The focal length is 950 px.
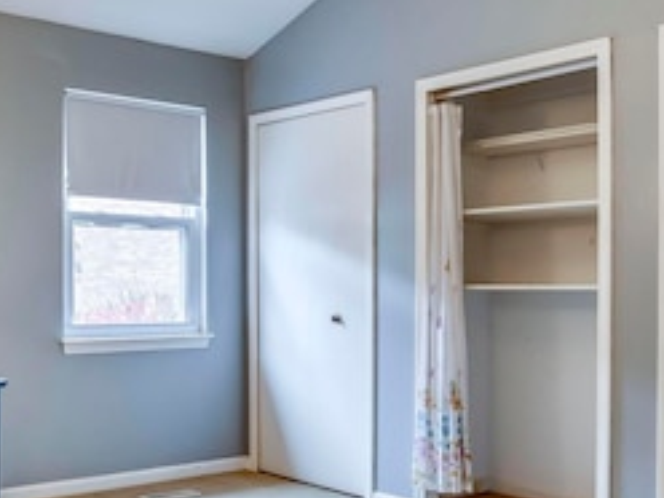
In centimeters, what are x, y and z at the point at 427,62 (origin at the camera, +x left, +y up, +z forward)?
(-43, 85, 450)

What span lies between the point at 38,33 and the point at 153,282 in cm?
142

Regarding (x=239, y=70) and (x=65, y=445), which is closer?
(x=65, y=445)

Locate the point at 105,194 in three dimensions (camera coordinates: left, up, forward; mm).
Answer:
(1189, 285, 4885)

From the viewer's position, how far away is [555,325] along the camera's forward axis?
15.8 ft

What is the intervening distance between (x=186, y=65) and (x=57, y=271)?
139 cm

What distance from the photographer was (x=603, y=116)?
3786 mm

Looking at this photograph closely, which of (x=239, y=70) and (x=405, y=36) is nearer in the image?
(x=405, y=36)

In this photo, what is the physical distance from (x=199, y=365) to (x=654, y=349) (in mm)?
2533

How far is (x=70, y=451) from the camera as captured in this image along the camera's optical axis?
4.68m

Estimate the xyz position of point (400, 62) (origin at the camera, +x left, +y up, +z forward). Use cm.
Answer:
(-31, 88, 462)

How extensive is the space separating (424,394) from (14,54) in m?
2.57

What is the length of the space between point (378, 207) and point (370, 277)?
1.13ft

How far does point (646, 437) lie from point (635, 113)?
1.22m

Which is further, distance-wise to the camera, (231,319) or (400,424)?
(231,319)

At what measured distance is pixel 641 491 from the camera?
12.0ft

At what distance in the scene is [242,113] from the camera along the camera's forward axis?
5488 mm

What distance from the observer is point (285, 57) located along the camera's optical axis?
207 inches

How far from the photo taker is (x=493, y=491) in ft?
16.5

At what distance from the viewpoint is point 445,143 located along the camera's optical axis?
449 centimetres

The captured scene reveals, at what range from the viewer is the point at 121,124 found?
4973 mm
